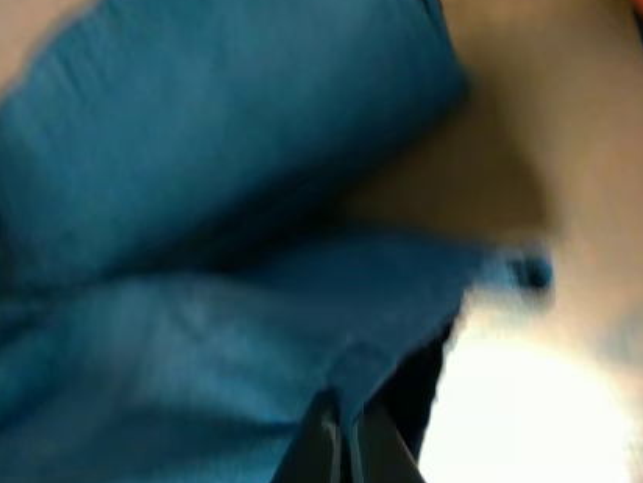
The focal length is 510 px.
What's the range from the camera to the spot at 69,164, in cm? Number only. 46.8
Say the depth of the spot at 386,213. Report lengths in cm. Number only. 35.5
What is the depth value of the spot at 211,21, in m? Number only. 0.400
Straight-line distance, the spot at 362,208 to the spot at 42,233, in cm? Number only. 31.7
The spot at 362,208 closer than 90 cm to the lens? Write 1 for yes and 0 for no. 1
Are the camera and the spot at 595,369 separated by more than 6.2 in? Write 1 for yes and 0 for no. 1
